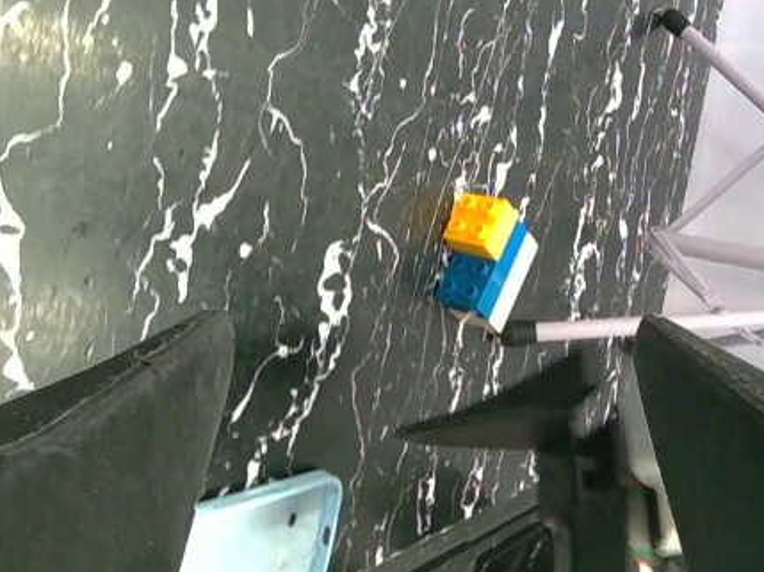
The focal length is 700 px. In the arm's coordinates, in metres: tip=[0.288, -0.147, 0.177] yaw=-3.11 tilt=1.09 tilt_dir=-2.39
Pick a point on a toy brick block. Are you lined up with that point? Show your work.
Toy brick block: at (479, 228)
Going straight down, the gripper lands at: (53, 229)
Offset right in the picture ~ 0.227 m
Offset up in the picture ~ -0.038 m
Picture right, in the arm's axes = (cos(yaw), sin(yaw)) = (cos(-3.11), sin(-3.11)) = (-1.000, -0.032)
Picture up, in the arm's axes = (-sin(yaw), cos(yaw)) = (0.032, -1.000)
Move = offset right * picture right + offset up * picture up = 0.227 * (-1.000, -0.032) + (-0.038) * (0.032, -1.000) = (-0.228, 0.031) m
New position = tip + move = (0.288, -0.147) + (-0.228, 0.031) = (0.060, -0.116) m
Distance to move = sqrt((-0.228)**2 + 0.031**2) = 0.230 m
Lined up (within 0.02 m)? 0.230 >= 0.02, so no
